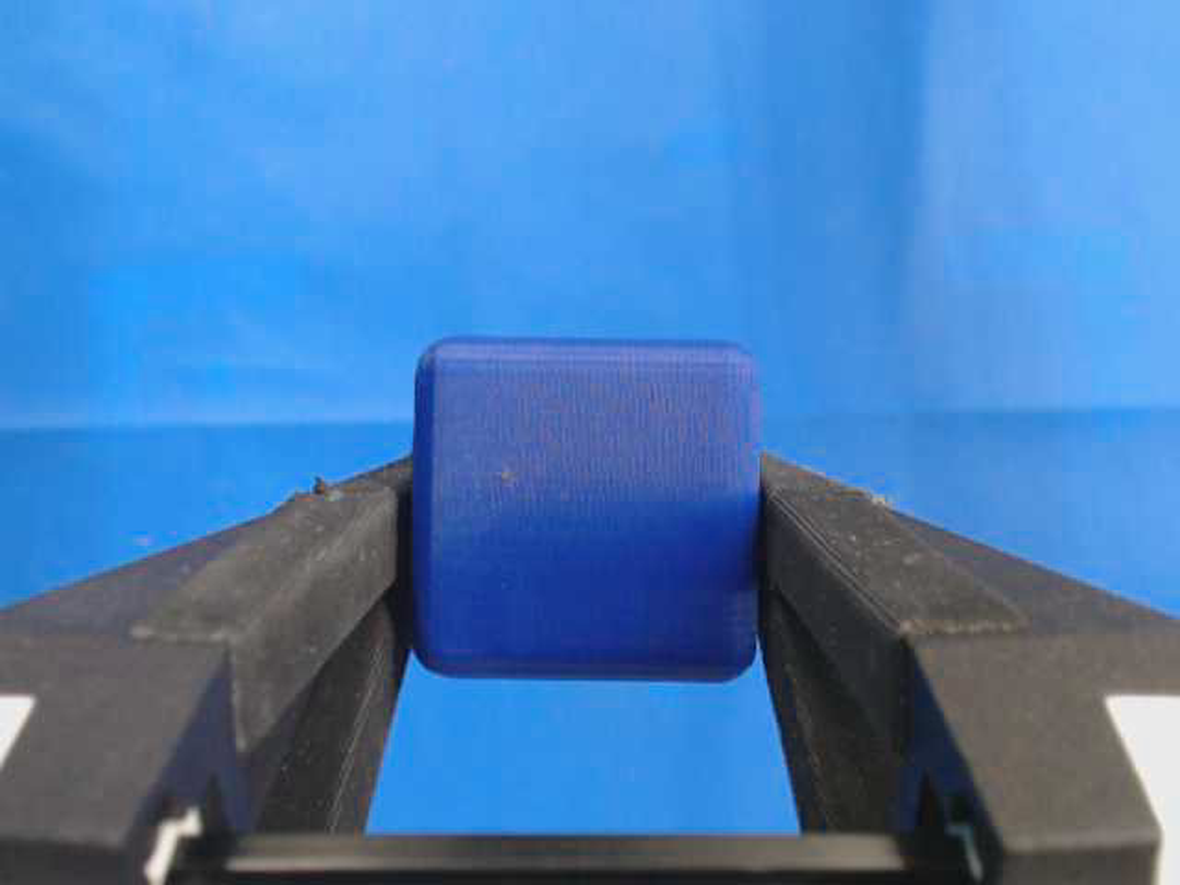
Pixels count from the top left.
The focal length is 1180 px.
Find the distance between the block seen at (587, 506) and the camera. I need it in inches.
About 5.7in.
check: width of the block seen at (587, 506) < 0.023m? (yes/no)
No.
